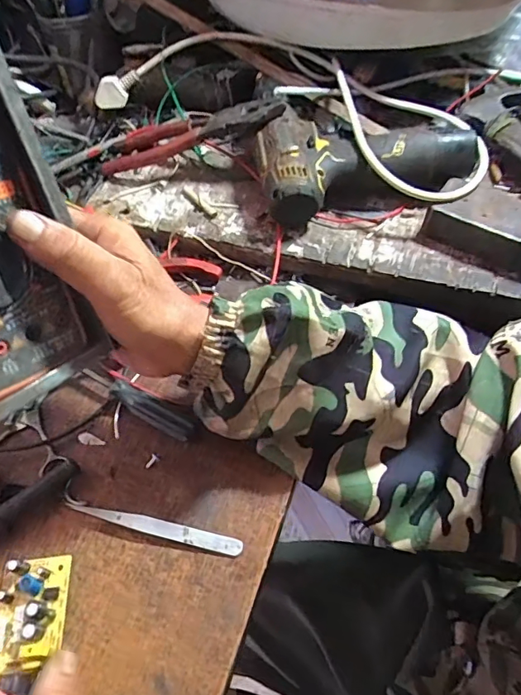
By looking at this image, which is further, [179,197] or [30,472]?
[179,197]

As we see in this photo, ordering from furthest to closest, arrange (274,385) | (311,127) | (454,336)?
(311,127), (454,336), (274,385)

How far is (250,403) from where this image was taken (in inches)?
13.05

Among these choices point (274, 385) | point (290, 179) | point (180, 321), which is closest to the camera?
point (180, 321)

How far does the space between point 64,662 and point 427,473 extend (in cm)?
26.2

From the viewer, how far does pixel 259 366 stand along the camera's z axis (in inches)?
11.97

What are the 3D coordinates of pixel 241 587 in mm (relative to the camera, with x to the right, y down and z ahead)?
(-12, 156, 321)

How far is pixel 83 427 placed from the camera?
1.278 feet

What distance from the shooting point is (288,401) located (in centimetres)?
32.7

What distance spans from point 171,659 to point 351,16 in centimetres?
56.4

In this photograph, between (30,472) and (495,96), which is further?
(495,96)

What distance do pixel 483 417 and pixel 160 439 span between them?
234 mm

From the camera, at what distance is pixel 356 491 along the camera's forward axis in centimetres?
35.7

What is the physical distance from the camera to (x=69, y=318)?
0.963ft

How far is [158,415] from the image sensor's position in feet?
1.229

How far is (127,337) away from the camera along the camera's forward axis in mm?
286

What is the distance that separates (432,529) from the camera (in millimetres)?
350

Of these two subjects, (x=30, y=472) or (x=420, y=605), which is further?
(x=420, y=605)

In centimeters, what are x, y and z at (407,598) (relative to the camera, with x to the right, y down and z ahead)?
(16.2, 27.8, 54.9)

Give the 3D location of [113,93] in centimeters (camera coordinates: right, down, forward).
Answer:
(-16.2, -28.1, 54.8)

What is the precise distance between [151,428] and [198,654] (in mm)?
156

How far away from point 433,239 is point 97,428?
0.335 metres

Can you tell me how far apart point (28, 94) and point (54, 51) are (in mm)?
64
